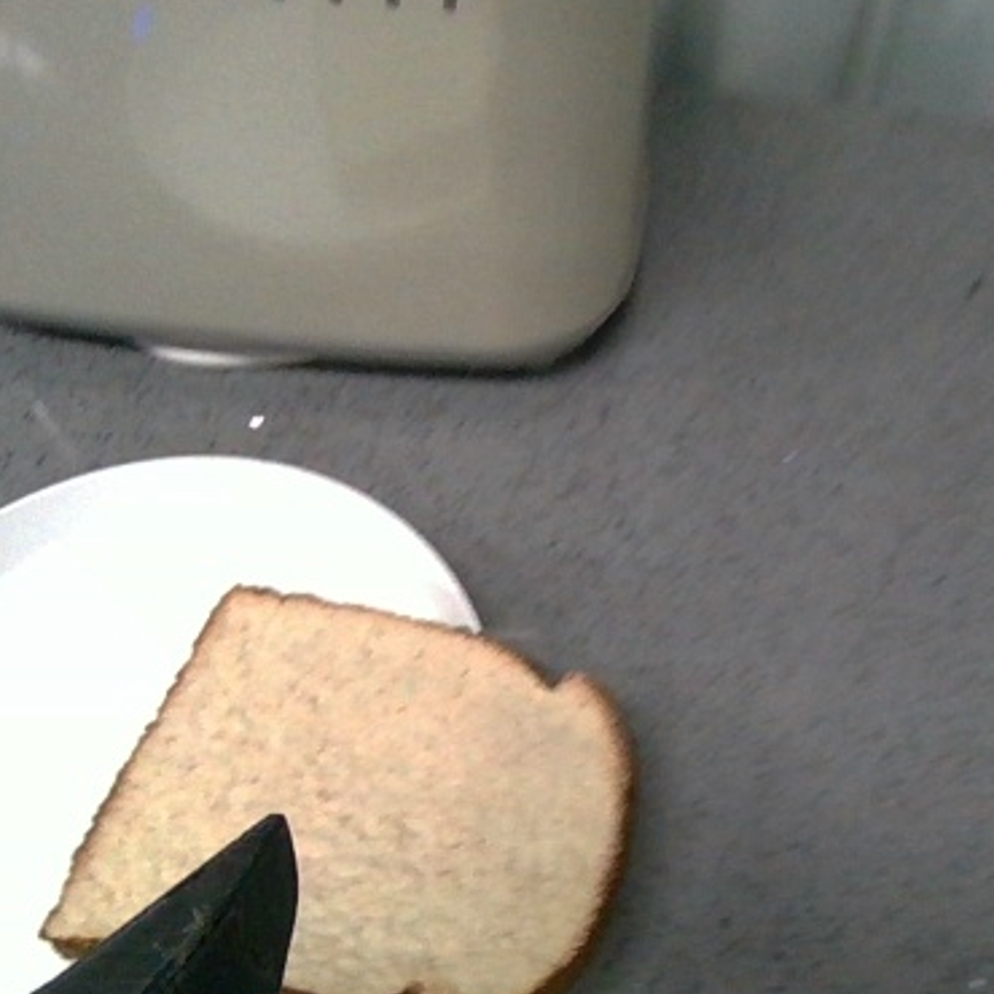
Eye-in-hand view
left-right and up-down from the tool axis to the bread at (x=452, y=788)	left: 5.3 cm, down: 10.3 cm
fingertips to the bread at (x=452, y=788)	17.6 cm
